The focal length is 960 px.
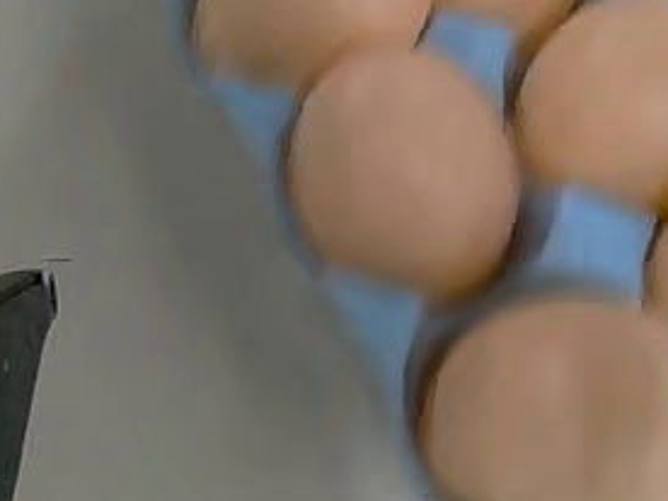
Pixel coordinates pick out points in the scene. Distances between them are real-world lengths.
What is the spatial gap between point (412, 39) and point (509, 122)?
0.026 metres

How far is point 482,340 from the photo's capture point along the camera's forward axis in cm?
16.0

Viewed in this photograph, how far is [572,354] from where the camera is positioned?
0.505 ft

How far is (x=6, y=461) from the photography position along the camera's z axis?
9.0 centimetres

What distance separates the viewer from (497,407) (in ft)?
0.503

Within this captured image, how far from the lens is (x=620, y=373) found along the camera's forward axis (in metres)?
0.152

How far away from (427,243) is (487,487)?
43 mm

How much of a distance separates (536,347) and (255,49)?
81 millimetres

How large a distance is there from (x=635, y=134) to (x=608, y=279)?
0.031 metres

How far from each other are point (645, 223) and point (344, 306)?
0.061m

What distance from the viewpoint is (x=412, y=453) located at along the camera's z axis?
0.161 meters

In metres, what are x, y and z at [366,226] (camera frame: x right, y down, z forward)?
(0.006, -0.004, 0.169)

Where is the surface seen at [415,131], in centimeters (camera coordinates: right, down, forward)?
(1.4, -2.1, 16.9)

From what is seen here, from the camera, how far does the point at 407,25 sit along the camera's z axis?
0.189 metres

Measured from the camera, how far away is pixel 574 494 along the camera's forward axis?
0.487 feet

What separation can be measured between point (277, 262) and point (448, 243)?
4.5 cm

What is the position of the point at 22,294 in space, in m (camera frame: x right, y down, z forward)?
(-0.031, 0.004, 0.094)

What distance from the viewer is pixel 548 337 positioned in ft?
0.513
